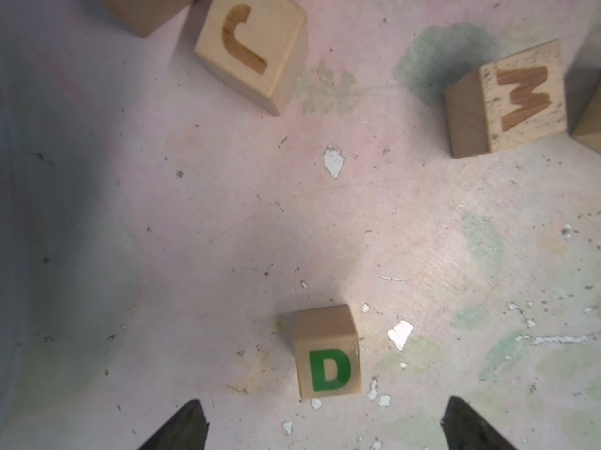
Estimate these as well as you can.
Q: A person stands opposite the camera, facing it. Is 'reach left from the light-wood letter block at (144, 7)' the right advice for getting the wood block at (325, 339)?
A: yes
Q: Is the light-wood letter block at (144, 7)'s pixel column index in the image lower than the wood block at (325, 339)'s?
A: yes
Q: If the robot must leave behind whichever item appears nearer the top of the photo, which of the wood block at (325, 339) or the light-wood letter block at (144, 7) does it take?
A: the wood block
